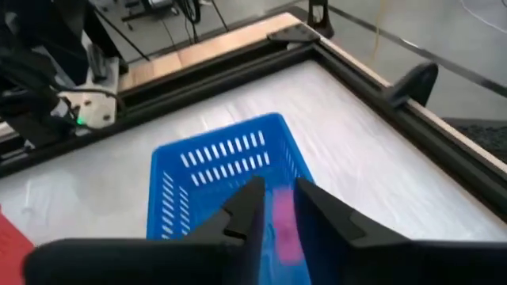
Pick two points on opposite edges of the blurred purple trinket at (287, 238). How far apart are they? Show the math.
Physical size ≈ 6.7 cm
Opposite edges: (280, 190), (291, 265)
Size in pixels = √((291 - 280)² + (265 - 190)²) = 76 px
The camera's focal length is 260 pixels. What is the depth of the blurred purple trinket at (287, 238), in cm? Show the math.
Depth = focal length · physical size / size in pixels = 260 · 6.7 / 76 = 22.9 cm
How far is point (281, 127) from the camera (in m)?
0.218
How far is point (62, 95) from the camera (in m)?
0.339
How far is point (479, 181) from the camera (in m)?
0.210
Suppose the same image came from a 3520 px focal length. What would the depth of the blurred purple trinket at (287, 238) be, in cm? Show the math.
Depth = focal length · physical size / size in pixels = 3520 · 6.7 / 76 = 310.3 cm
